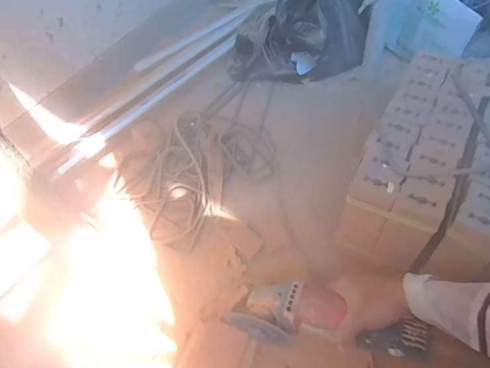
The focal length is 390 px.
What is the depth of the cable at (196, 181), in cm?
79.2
